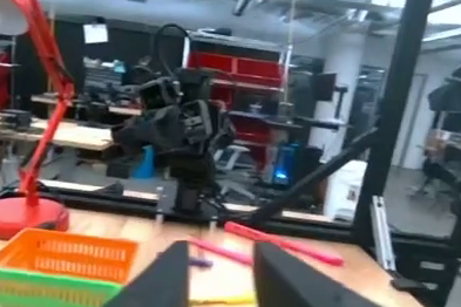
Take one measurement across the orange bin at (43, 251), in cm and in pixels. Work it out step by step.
Actual size ~ 15.7 cm
Edge pixels: (5, 246), (133, 263)
Size in the image = sqrt((133 - 5)**2 + (263 - 246)**2) = 129 px
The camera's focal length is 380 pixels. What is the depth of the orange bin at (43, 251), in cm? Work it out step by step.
Distance = focal length * actual size / size in the image = 380 * 15.7 / 129 = 46.2 cm
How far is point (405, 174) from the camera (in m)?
4.81
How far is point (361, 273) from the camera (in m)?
0.65
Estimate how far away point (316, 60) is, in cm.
473.1
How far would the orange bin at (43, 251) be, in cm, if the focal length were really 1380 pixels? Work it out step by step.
Distance = focal length * actual size / size in the image = 1380 * 15.7 / 129 = 168.0 cm
